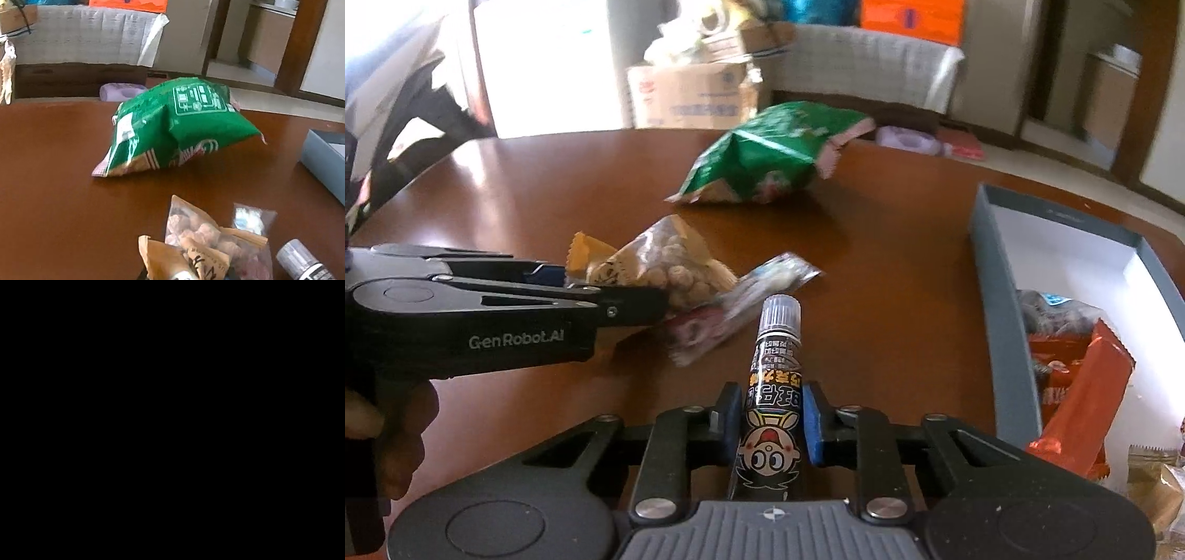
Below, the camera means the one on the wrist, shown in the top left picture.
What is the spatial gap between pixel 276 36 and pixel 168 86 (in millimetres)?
3344

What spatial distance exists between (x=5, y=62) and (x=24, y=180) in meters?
1.053

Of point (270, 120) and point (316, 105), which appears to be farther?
point (316, 105)

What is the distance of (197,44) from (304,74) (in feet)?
3.932

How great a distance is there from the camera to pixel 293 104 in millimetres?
2634

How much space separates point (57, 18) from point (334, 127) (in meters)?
1.416

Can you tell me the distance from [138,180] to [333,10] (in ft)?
10.033

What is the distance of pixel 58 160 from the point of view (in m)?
0.270

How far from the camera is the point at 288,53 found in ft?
9.513

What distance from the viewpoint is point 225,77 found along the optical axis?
2922 mm

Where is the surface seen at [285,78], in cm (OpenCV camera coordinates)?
(110.2, -63.7, 296.0)

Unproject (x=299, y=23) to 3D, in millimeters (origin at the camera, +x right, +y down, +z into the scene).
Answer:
(1185, -1172, 2737)

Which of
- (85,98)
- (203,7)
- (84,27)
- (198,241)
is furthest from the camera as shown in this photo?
(203,7)

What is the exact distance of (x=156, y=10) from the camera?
1649mm

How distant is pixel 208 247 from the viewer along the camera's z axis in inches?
6.06

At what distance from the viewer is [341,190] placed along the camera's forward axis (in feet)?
0.975

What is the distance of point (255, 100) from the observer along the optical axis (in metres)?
2.398

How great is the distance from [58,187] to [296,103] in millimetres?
2768

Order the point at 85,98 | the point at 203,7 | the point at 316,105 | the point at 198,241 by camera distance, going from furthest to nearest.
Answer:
the point at 316,105, the point at 203,7, the point at 85,98, the point at 198,241

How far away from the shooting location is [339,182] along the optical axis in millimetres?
299

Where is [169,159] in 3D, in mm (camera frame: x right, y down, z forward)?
(-3, 17, 278)

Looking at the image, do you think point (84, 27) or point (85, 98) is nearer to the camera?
point (84, 27)

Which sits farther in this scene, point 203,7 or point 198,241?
point 203,7
